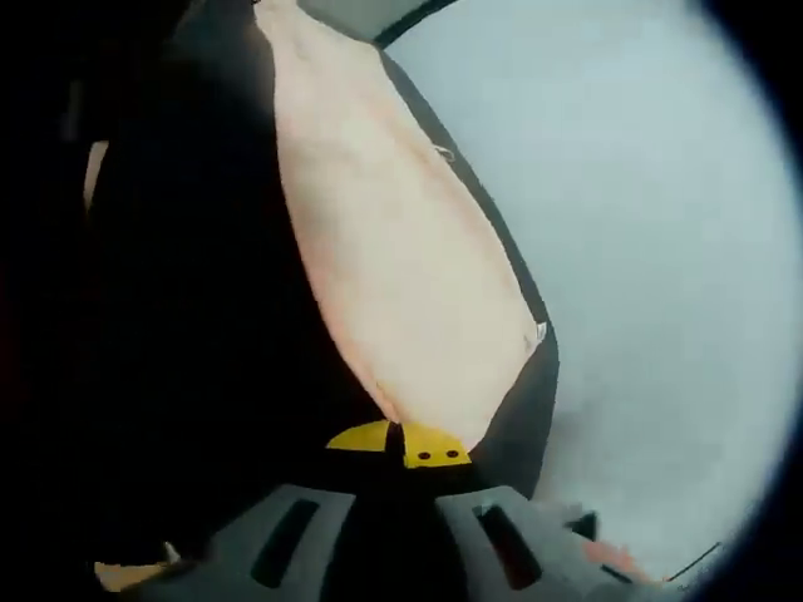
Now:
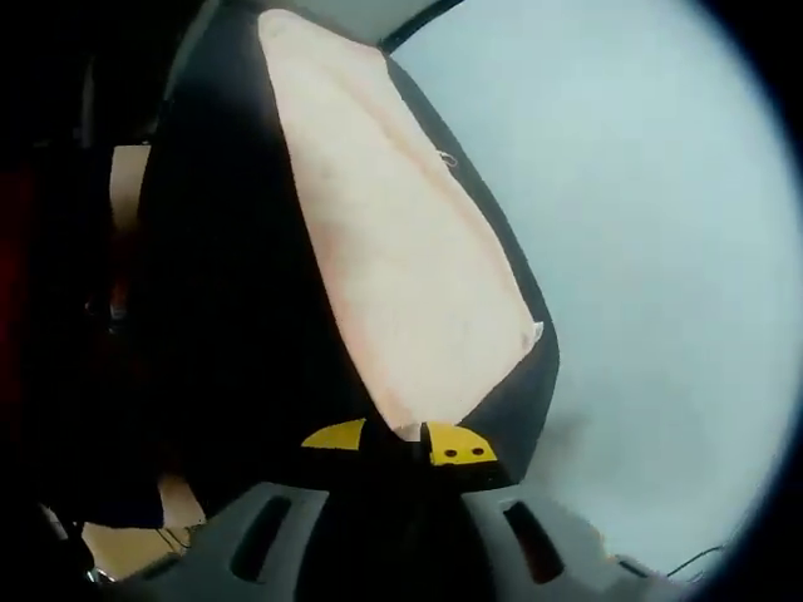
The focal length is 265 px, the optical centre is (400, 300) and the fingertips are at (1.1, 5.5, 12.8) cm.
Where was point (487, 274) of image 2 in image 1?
[487, 275]
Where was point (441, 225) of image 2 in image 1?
[441, 224]
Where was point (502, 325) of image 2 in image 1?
[503, 329]
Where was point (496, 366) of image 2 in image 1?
[499, 371]
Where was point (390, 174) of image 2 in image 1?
[387, 168]
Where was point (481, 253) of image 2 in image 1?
[480, 253]
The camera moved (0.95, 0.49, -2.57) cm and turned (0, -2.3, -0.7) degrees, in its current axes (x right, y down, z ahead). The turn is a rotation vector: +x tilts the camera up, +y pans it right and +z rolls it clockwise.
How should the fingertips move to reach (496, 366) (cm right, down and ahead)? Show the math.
In image 1: (499, 371)
Lens distortion: too large to triangulate
Estimated depth ≈ 26.2 cm
Right of the camera ≈ 10.2 cm
Down from the camera ≈ 7.1 cm
Offset = (right, down, depth) - fingertips = (10.2, 7.1, 26.2) - (1.1, 5.5, 12.8) = (9.1, 1.6, 13.4) cm
Between the fingers? no
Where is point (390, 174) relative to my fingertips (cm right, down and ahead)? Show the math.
In image 1: (387, 168)
Lens distortion: small
With the camera's turn undone = (387, 168) rotated by (0, 2.3, 0.7) degrees = (399, 168)
Shift in x = 399 - 390 = 9 px, too small to triangulate
Estimated depth ≈ 24.8 cm
Right of the camera ≈ -1.0 cm
Down from the camera ≈ -12.8 cm
Offset = (right, down, depth) - fingertips = (-1.0, -12.8, 24.8) - (1.1, 5.5, 12.8) = (-2.1, -18.3, 12.0) cm
Between the fingers? no
